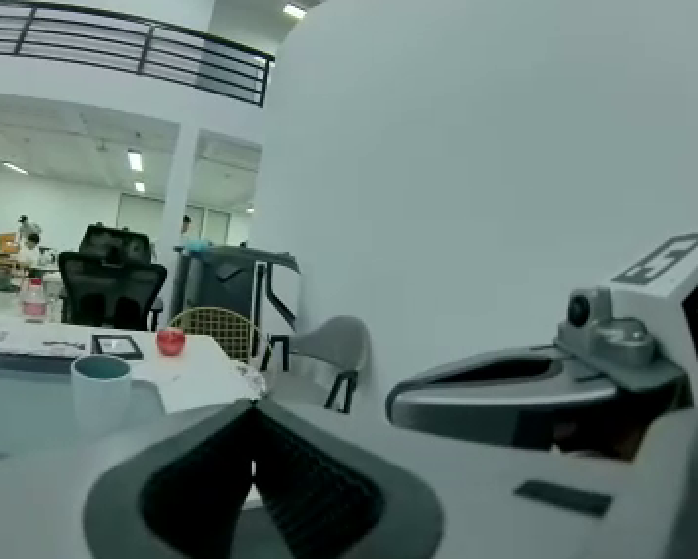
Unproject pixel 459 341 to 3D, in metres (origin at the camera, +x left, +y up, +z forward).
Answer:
(-0.426, -0.235, 1.180)

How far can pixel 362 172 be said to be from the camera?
1.704 meters

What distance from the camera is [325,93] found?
82.78 inches

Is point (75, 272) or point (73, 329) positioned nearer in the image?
point (73, 329)

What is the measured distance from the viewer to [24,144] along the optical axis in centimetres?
267.6

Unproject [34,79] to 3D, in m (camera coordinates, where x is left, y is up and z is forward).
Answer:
(2.988, 2.070, 1.470)

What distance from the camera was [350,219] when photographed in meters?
1.749

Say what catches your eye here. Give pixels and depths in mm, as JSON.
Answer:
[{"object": "cup", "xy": [99, 390], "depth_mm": 261}]

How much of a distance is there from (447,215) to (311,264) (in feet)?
3.280

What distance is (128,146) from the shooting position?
3.267m

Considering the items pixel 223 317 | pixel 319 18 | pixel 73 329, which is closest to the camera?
pixel 73 329

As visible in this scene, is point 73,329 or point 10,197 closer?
point 73,329

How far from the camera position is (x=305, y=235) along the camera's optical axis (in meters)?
2.114

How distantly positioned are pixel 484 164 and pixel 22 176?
703.0cm

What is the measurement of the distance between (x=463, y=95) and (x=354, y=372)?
1289mm

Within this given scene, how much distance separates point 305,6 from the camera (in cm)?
349.2

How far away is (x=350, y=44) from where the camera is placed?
1881 mm

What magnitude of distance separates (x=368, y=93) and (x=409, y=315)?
4.432 feet
